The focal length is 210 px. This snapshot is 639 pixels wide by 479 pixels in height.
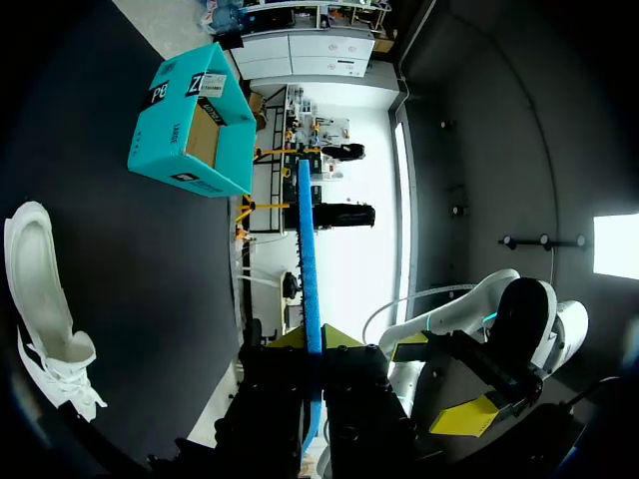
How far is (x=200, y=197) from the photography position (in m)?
0.588

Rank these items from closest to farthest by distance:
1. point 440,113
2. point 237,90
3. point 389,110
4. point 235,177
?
point 237,90 < point 235,177 < point 440,113 < point 389,110

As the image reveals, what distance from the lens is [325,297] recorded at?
10.561 ft

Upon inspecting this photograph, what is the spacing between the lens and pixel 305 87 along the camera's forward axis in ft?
8.620

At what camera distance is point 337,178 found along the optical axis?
10.427ft

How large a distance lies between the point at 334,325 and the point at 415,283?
4.748 feet

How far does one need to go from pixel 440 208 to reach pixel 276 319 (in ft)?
10.217

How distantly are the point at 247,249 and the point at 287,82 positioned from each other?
2691 millimetres

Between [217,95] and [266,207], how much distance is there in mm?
2047

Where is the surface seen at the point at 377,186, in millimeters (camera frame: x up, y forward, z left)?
(958, 3257, -985)

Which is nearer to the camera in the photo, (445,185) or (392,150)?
(445,185)

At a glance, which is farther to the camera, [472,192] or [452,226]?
[452,226]

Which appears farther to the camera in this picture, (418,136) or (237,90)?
(418,136)

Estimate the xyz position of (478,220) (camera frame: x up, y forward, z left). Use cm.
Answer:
(33.0, 219.8, -214.7)

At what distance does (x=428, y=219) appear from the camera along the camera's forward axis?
114.05 inches

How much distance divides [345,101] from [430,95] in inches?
61.17

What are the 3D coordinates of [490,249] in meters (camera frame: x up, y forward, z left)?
(-0.065, 1.970, -2.151)

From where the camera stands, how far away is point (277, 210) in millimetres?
3120

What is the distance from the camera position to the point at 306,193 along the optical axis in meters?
0.105

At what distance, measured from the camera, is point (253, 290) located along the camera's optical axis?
3141mm

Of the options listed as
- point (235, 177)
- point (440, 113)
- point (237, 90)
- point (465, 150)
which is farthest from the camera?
point (440, 113)

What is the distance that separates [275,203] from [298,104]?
1.668 m

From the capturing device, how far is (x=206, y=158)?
0.579 m
